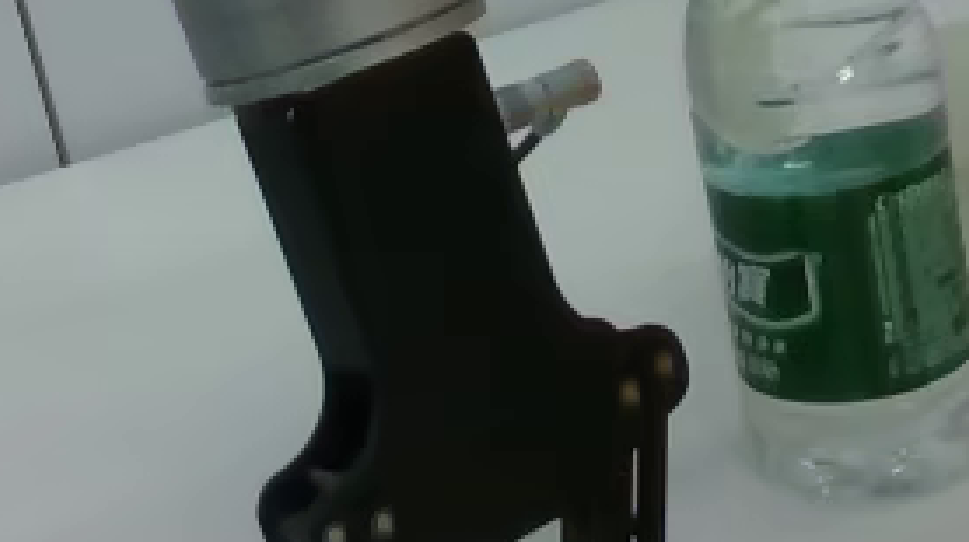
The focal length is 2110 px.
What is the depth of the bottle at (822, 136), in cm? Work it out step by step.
Actual span ≈ 5.9 cm
Opposite edges: (702, 157), (947, 116)
Apparent span = √((947 - 702)² + (157 - 116)²) = 248 px
Distance = focal length × actual span / apparent span = 2110 × 5.9 / 248 = 50.2 cm
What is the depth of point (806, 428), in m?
0.520
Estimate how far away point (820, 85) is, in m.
0.491
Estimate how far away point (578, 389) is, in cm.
41.0
